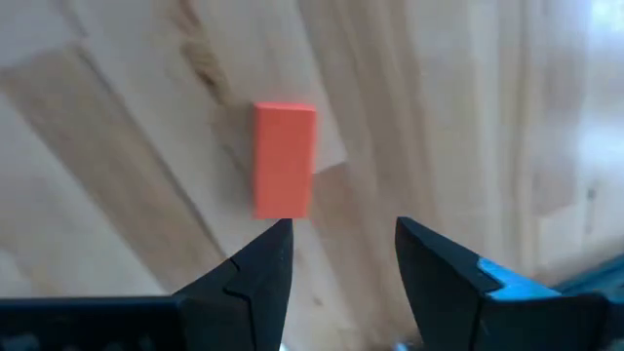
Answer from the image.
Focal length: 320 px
camera depth of the point at column 546, row 138: 22.0 centimetres.
the point at column 580, row 264 depth estimate: 29.2 centimetres.
the point at column 16, row 176 distance to camera: 14.8 centimetres.
the point at column 142, row 154 to the point at column 546, row 138 dist: 25.6 centimetres.
